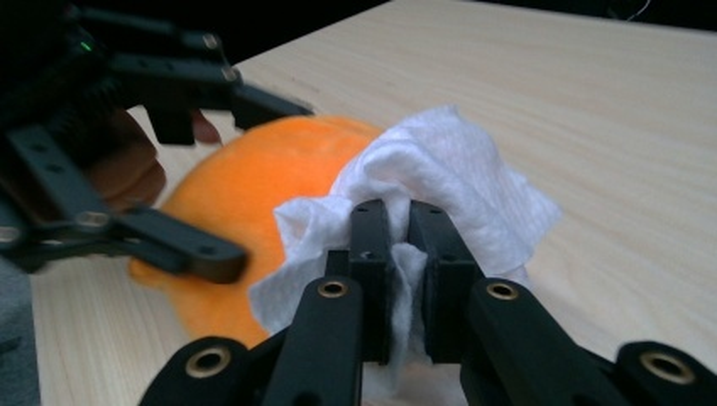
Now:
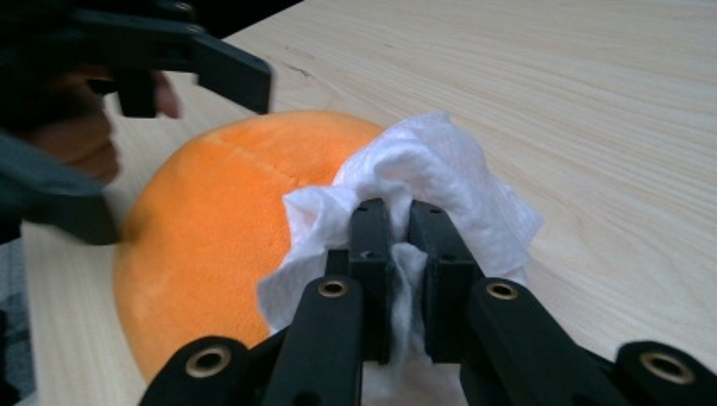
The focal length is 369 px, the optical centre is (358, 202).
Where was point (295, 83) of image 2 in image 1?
hidden
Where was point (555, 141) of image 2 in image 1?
[546, 185]
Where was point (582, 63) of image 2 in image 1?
[570, 112]
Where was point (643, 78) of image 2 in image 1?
[625, 130]
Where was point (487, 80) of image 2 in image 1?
[484, 123]
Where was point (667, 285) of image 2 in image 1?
[646, 327]
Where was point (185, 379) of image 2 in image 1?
on the gripper
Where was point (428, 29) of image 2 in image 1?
[428, 70]
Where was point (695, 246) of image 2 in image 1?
[672, 291]
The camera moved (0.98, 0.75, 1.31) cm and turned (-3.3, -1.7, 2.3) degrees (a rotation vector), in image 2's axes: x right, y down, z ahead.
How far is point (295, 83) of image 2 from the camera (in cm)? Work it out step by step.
Match in image 1: hidden, so can't triangulate
Estimated depth ≈ 34.8 cm
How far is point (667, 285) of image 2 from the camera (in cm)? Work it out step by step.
Match in image 1: (646, 327)
Lens distortion: small
Without the rotation = (646, 327) rotated by (3.3, 1.7, -2.3) degrees = (663, 295)
Shift in y = 295 - 285 = 10 px
Pixels from centre = 295 - 202 = 93 px
Depth = (focal length × move down - pixels from centre × move ahead) / shift = (369 × 0.75 - 93 × 1.31) / 10 = (276.75 - 121.83) / 10 = 154.92 / 10 = 15.5 cm
